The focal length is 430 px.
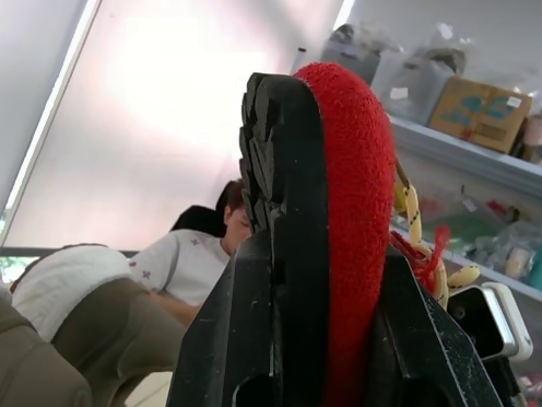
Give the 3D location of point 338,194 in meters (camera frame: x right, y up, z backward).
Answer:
(0.010, 0.002, -0.067)

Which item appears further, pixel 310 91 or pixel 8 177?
pixel 8 177

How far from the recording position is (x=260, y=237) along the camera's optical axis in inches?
3.42

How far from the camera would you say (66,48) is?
3.513ft

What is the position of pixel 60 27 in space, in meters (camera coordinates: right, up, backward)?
(-0.508, 0.424, -1.034)

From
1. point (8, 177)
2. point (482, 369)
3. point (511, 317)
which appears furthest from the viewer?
point (8, 177)

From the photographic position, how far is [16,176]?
110.5cm

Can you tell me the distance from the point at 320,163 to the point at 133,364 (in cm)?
22.7

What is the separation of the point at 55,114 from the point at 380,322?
1230mm

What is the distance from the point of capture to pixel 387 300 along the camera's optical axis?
69 mm

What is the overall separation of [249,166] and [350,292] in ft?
0.151

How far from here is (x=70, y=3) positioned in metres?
1.031

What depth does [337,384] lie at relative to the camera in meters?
0.069

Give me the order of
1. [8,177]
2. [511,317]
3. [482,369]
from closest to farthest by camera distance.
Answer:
[482,369], [511,317], [8,177]

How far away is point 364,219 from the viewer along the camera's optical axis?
2.62 inches

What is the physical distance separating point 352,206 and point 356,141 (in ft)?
0.035

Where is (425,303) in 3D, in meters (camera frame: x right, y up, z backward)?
(0.025, -0.016, -0.068)

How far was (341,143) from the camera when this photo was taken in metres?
0.070

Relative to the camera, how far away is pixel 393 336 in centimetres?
6.2

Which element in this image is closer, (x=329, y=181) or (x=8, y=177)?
(x=329, y=181)

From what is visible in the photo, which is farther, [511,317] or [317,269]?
[511,317]
